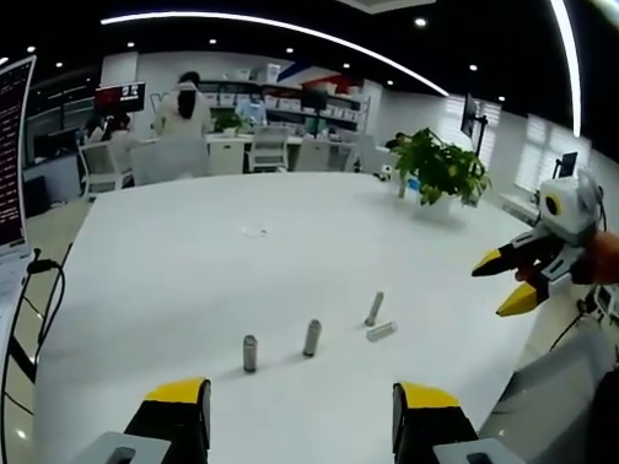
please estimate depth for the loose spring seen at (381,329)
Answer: Around 35.9 cm.
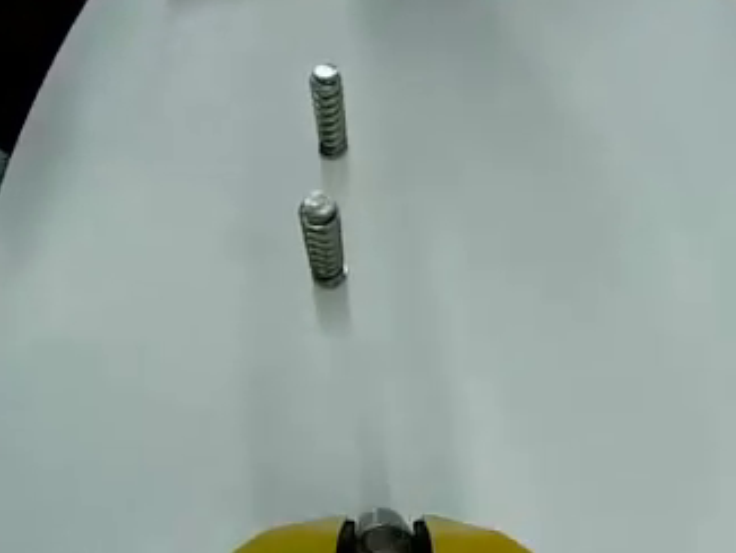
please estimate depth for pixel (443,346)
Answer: Around 21.1 cm.
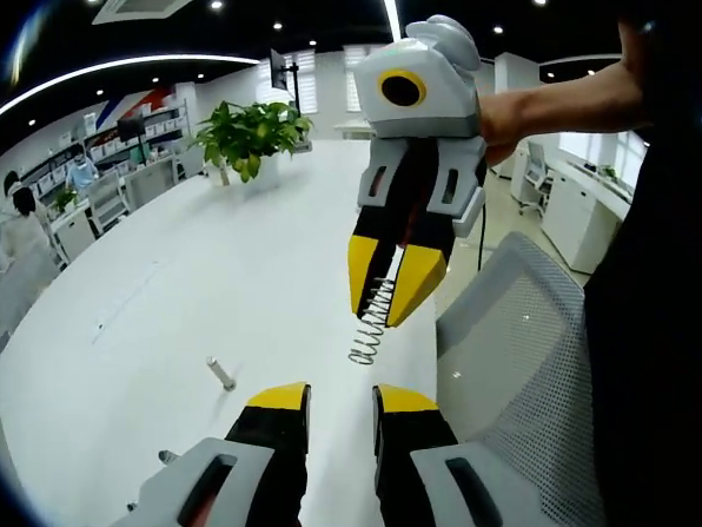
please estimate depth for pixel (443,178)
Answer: Around 13.9 cm.
